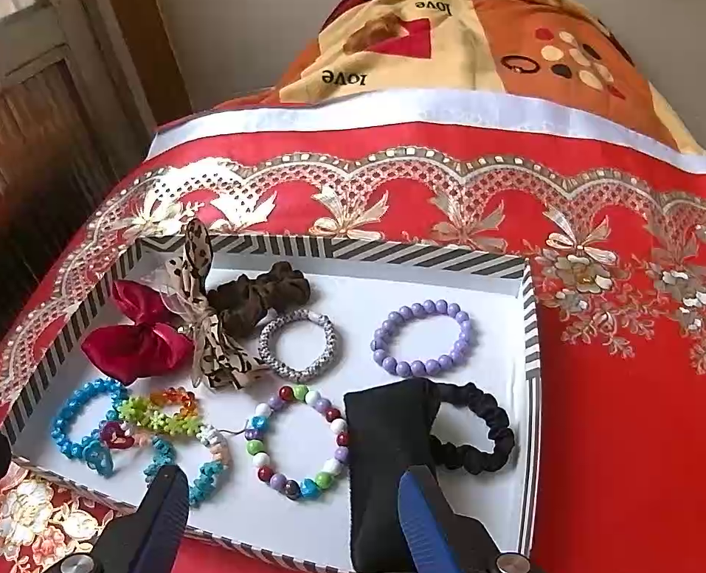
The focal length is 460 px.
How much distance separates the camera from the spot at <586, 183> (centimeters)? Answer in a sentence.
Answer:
Along the camera's viewing axis, the spot at <586, 183> is 40.6 cm out.
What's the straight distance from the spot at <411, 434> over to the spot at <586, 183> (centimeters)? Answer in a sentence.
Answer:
The spot at <411, 434> and the spot at <586, 183> sit about 33.4 cm from each other.
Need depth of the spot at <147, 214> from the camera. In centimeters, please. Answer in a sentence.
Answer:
The camera is separated from the spot at <147, 214> by 46.9 cm.
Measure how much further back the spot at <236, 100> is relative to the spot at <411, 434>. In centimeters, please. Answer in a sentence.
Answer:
The range offset of the spot at <236, 100> beyond the spot at <411, 434> is 31.9 cm.
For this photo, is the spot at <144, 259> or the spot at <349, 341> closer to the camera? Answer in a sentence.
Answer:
Of the spot at <144, 259> and the spot at <349, 341>, nearest the camera position is the spot at <349, 341>.
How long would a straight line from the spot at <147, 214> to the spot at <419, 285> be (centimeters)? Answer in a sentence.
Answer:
The vector from the spot at <147, 214> to the spot at <419, 285> has a length of 31.5 cm.
